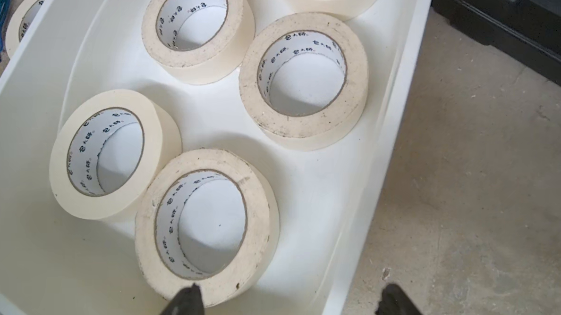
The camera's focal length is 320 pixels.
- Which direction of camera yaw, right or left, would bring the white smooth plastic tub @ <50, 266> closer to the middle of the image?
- Left.
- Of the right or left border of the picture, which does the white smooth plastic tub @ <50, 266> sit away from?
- Right.
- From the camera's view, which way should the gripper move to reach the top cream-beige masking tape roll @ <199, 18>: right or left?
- Left.
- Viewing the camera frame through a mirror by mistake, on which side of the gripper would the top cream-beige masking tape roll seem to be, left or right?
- Right.
